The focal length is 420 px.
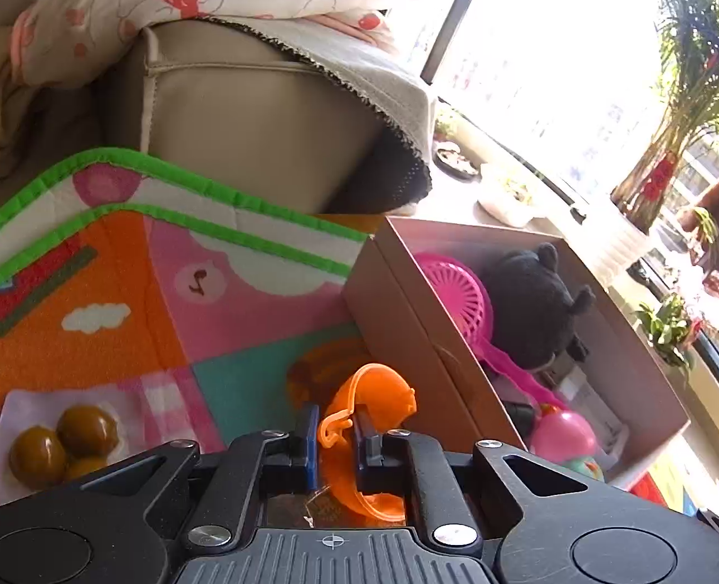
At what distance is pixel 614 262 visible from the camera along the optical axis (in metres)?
1.43

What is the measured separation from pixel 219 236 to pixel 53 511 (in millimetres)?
232

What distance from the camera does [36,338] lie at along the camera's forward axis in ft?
0.55

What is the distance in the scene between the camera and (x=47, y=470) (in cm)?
12.2

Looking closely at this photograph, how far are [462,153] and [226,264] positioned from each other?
2248 millimetres

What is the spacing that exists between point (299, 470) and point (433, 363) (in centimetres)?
11.8

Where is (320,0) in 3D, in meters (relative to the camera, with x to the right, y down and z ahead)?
(-0.028, -0.248, 0.289)

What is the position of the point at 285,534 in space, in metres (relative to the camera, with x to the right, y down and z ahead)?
(-0.012, 0.040, 0.059)

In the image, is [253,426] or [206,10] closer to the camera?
[253,426]

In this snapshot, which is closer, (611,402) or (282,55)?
(282,55)

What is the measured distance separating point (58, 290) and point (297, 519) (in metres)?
0.18

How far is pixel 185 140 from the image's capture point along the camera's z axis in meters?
0.24

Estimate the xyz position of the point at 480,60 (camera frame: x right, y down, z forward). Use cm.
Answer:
(75.8, -141.9, 220.2)

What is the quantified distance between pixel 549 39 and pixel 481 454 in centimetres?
250.6

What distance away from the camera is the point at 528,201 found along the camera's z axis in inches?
73.91

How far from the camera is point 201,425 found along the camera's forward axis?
180 mm

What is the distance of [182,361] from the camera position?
7.86 inches

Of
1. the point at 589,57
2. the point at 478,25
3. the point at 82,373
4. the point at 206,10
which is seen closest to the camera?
the point at 82,373

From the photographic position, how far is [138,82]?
0.21 metres

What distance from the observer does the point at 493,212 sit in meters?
1.83

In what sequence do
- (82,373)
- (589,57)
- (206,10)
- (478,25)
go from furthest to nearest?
1. (478,25)
2. (589,57)
3. (206,10)
4. (82,373)

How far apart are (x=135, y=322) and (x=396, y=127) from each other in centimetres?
21.2

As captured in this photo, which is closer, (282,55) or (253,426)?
(253,426)
